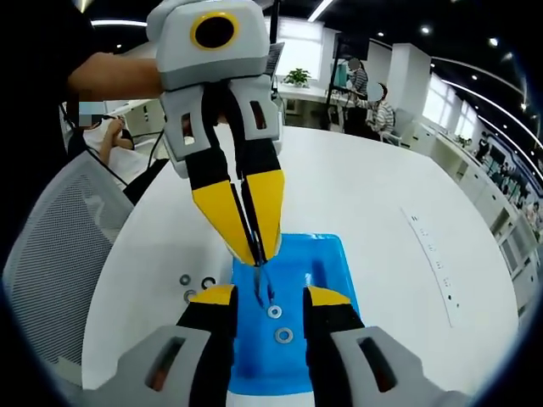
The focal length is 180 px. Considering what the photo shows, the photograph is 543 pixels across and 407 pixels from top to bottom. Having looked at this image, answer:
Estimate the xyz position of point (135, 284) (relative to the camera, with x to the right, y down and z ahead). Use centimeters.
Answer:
(-19.1, 10.7, 17.8)

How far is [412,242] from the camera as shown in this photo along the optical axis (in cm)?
26.6

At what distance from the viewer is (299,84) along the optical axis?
2399 mm

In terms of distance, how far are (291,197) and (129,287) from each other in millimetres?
315

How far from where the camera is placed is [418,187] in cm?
41.8

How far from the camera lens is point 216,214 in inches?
3.39

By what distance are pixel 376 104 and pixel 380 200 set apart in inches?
73.26

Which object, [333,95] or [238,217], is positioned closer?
[238,217]

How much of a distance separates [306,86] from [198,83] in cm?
310.9

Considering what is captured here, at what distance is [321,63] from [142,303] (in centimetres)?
448.3

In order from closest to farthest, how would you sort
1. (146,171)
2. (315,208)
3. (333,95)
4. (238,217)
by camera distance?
(238,217) < (315,208) < (146,171) < (333,95)

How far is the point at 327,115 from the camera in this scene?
1.879m

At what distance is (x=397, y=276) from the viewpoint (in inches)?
8.46

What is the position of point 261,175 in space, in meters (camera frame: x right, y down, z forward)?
(-0.006, -0.017, 0.096)

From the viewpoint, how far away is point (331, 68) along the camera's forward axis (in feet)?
4.439

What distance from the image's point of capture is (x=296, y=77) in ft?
7.651
